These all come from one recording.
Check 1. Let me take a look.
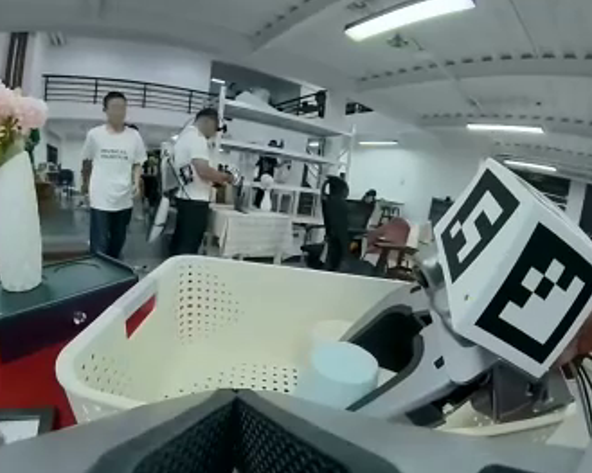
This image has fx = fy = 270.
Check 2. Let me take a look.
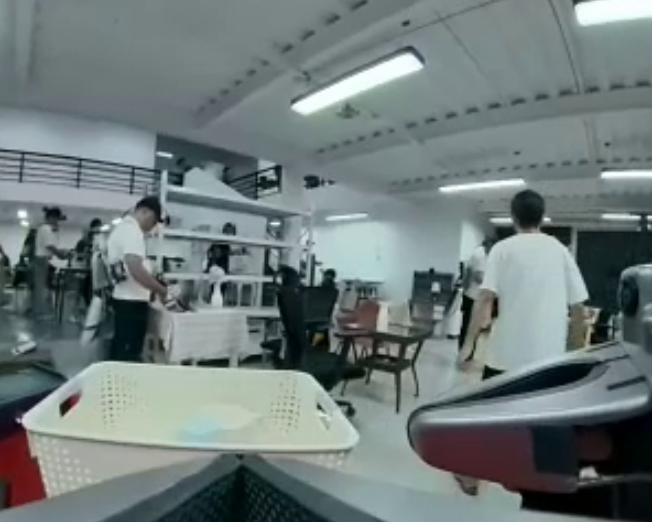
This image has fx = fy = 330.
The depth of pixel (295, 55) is 2459 millimetres.
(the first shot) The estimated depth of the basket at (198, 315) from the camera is 334 millimetres.
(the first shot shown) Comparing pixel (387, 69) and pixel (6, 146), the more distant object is pixel (387, 69).
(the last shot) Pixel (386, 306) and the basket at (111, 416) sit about 2543 millimetres from each other.
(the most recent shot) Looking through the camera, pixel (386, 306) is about 2821 millimetres away.
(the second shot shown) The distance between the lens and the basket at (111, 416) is 427 millimetres.
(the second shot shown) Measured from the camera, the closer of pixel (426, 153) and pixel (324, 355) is pixel (324, 355).
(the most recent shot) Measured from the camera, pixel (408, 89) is 3093 millimetres away.
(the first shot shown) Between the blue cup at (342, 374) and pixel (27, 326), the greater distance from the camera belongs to pixel (27, 326).
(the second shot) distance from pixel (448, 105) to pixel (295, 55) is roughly 1702 millimetres
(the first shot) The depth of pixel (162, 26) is 2400 millimetres.
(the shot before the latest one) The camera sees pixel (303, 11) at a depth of 2326 millimetres.
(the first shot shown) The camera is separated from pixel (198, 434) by 67 millimetres.
